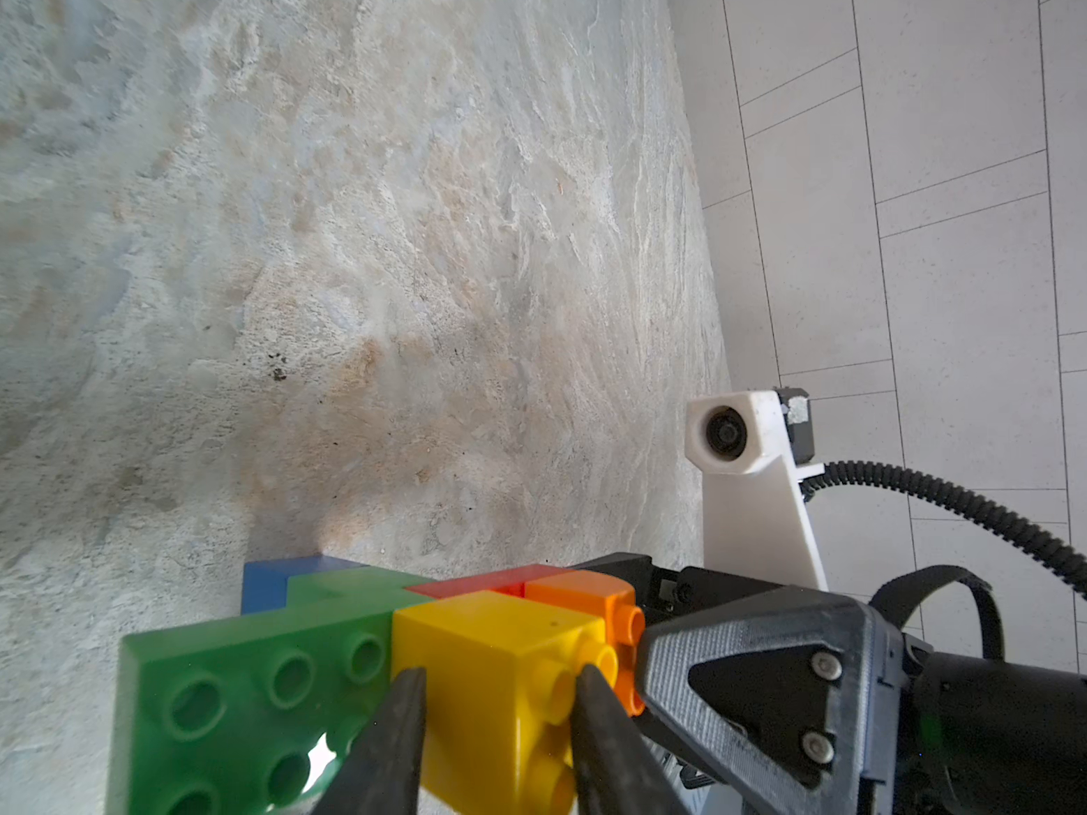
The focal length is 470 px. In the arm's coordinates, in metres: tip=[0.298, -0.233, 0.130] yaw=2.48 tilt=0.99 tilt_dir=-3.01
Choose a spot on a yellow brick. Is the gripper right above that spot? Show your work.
Yellow brick: pixel (501, 650)
Going straight down, the gripper lands at: (265, 601)
Error right in the picture ~ -0.012 m (measured parallel to the ground, though from here the point appears right of the landing spot)
Error up in the picture ~ 0.011 m (measured parallel to the ground, though from here the point appears below the landing spot)
Picture right, in the arm's axes = (cos(yaw), sin(yaw)) = (cos(2.48), sin(2.48)) = (-0.789, 0.614)
Picture up, in the arm's axes = (-sin(yaw), cos(yaw)) = (-0.614, -0.789)
Move = error right * picture right + error up * picture up = -0.012 * (-0.789, 0.614) + 0.011 * (-0.614, -0.789) = (0.003, -0.016) m
New position = tip + move = (0.298, -0.233) + (0.003, -0.016) = (0.301, -0.249) m
Distance to move = sqrt(0.003**2 + (-0.016)**2) = 0.016 m
Lined up (within 0.02 m)? 0.016 < 0.02, so yes
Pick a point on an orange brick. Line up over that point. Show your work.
Orange brick: pixel (590, 592)
Going straight down, the gripper lands at: (265, 601)
Error right in the picture ~ 0.031 m
Error up in the picture ~ 0.013 m
Picture right, in the arm's axes = (cos(yaw), sin(yaw)) = (cos(2.48), sin(2.48)) = (-0.789, 0.614)
Picture up, in the arm's axes = (-sin(yaw), cos(yaw)) = (-0.614, -0.789)
Move = error right * picture right + error up * picture up = 0.031 * (-0.789, 0.614) + 0.013 * (-0.614, -0.789) = (-0.032, 0.009) m
New position = tip + move = (0.298, -0.233) + (-0.032, 0.009) = (0.266, -0.224) m
Distance to move = sqrt((-0.032)**2 + 0.009**2) = 0.033 m
Already lined up (within 0.02 m)? 0.033 >= 0.02, so no
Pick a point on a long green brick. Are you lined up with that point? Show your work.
Long green brick: pixel (236, 691)
Going straight down, the gripper lands at: (265, 601)
Error right in the picture ~ -0.043 m
Error up in the picture ~ 0.005 m (measured parallel to the ground, though from here the point appears below the landing spot)
Picture right, in the arm's axes = (cos(yaw), sin(yaw)) = (cos(2.48), sin(2.48)) = (-0.789, 0.614)
Picture up, in the arm's axes = (-sin(yaw), cos(yaw)) = (-0.614, -0.789)
Move = error right * picture right + error up * picture up = -0.043 * (-0.789, 0.614) + 0.005 * (-0.614, -0.789) = (0.031, -0.030) m
New position = tip + move = (0.298, -0.233) + (0.031, -0.030) = (0.329, -0.263) m
Distance to move = sqrt(0.031**2 + (-0.030)**2) = 0.043 m
Lined up (within 0.02 m)? 0.043 >= 0.02, so no
